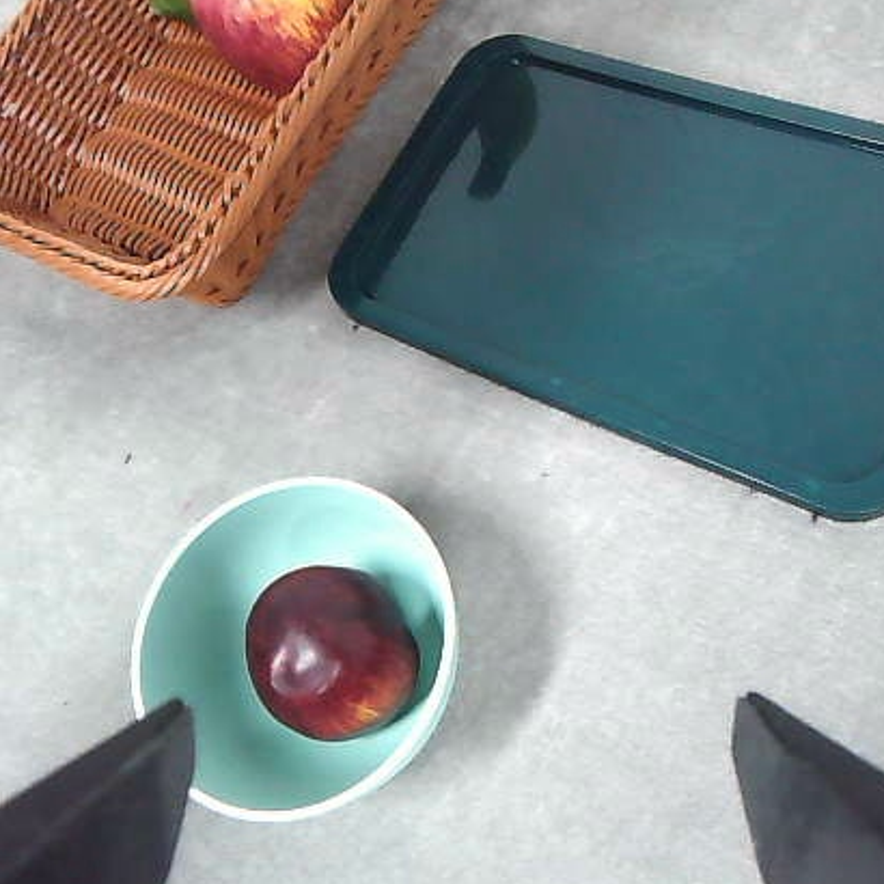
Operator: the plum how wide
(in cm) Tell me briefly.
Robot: Maybe 5.6 centimeters.
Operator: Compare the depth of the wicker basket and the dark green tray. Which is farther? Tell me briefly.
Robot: The wicker basket is farther.
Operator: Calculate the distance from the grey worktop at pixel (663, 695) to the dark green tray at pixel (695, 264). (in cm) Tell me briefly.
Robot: I'd say 17.8 centimeters.
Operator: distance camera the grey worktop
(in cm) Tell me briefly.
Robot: Roughly 34.9 centimeters.
